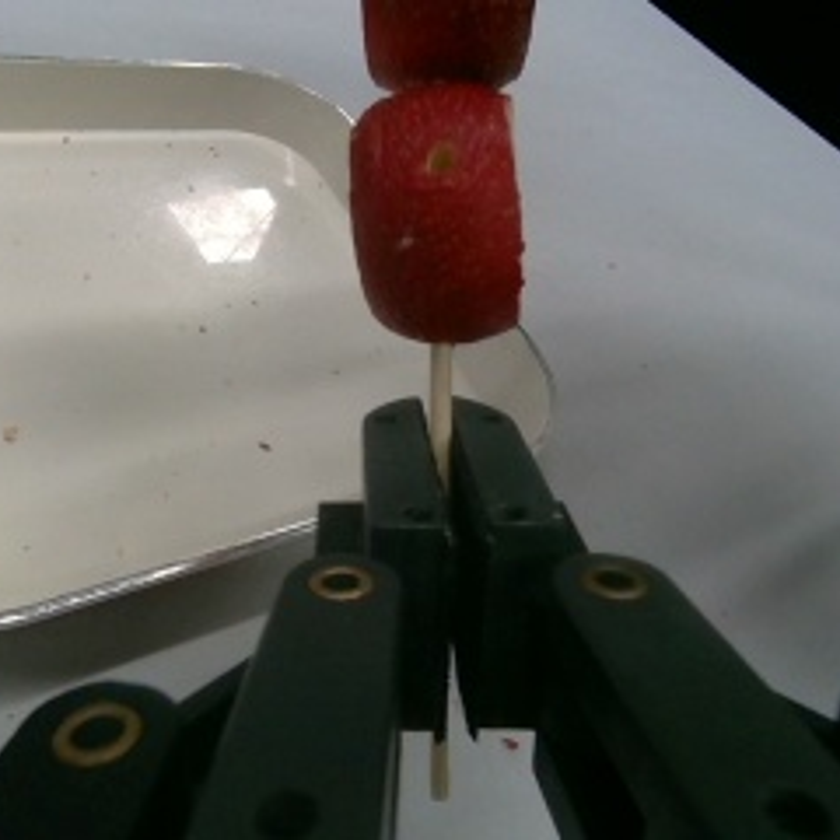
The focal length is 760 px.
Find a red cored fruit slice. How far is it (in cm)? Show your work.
Position in the image: (432, 180)
Opposite edges: (424, 89), (447, 340)
Span in pixels = √((447 − 424)² + (340 − 89)²) = 252 px
Real span ≈ 2.6 cm
Depth = focal length × real span / span in pixels = 760 × 2.6 / 252 = 7.8 cm
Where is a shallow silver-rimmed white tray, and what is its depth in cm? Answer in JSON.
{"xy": [71, 362], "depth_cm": 15.7}
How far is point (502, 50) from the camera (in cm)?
8.4
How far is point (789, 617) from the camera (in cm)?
17.7
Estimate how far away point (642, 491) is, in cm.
19.0
